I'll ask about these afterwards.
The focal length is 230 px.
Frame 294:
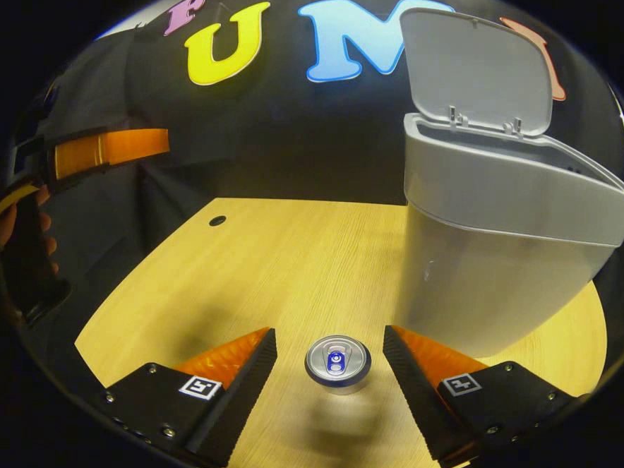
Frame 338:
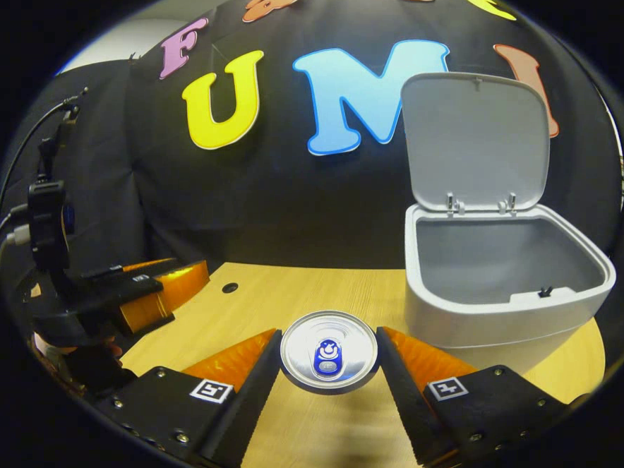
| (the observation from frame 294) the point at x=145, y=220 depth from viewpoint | 63.3cm. |
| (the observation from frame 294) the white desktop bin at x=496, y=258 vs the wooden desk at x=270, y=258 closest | The white desktop bin. |
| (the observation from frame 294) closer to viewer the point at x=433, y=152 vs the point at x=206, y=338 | The point at x=433, y=152. |
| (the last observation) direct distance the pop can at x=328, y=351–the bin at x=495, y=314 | 11.8cm. |
